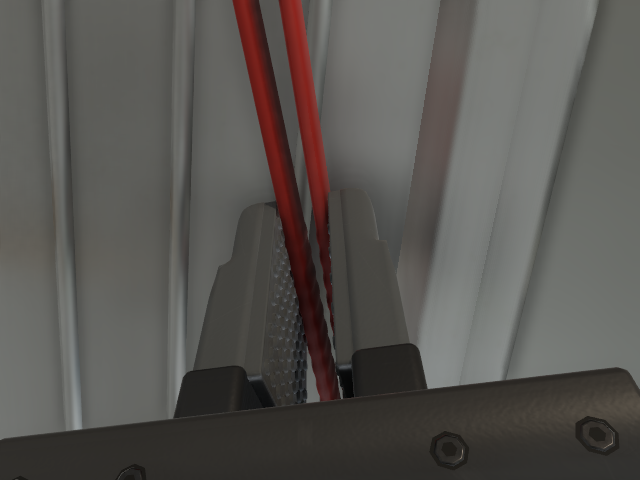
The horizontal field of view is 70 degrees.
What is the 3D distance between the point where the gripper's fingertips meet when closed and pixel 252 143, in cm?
5.3

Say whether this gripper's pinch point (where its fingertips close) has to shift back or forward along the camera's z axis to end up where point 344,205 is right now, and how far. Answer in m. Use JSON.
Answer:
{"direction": "back", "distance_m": 0.020}

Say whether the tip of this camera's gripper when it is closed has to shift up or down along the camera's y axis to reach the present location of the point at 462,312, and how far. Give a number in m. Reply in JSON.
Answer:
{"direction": "down", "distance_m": 0.024}

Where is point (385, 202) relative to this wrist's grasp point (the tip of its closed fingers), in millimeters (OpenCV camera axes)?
(25, -16, 34)

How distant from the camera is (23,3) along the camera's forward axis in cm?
15.6

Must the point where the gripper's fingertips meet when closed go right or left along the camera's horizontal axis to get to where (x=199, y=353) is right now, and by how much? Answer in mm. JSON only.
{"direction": "left", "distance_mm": 22}

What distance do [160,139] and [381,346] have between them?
4.82 inches

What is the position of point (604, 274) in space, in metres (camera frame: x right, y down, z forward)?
(0.103, 0.013, 0.167)

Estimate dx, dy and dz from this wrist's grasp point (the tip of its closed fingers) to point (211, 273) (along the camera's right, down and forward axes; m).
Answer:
(-0.041, 0.011, 0.046)

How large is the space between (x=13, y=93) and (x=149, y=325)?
9.8cm

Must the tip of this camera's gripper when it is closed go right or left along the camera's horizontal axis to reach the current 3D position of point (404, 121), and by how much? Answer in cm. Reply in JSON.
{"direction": "right", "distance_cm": 3.0}

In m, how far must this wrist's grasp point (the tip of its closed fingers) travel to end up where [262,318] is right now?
0.04

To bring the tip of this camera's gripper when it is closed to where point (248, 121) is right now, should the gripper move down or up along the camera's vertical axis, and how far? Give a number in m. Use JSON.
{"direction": "up", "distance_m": 0.044}

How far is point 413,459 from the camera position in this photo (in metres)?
0.06

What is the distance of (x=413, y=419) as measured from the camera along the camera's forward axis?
62 mm

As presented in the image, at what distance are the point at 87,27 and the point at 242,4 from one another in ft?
0.27

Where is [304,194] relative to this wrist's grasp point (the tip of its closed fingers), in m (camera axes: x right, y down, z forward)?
(-0.004, -0.018, 0.032)

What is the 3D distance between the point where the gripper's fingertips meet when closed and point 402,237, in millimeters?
48

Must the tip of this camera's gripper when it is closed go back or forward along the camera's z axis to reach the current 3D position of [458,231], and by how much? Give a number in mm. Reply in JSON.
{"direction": "forward", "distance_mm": 28}

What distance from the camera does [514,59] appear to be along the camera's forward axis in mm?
144
